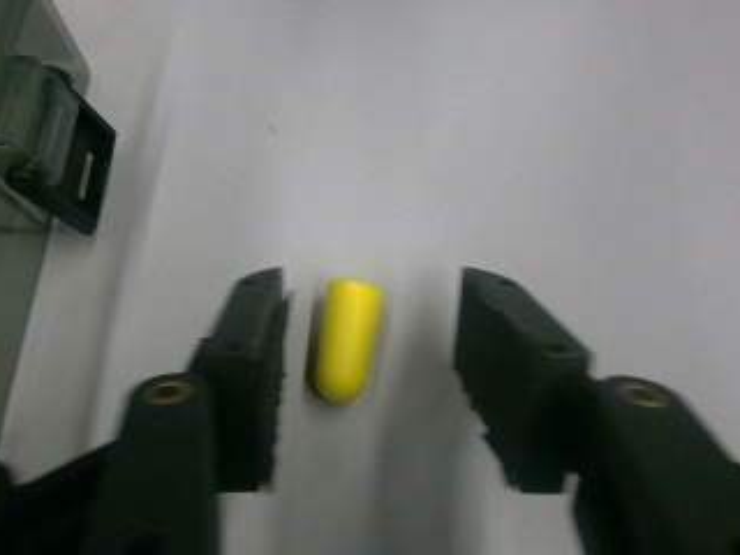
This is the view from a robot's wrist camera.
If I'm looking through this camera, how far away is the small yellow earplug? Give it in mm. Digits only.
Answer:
105
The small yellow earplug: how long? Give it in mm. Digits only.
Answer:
25
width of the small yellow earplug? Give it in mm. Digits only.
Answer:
11
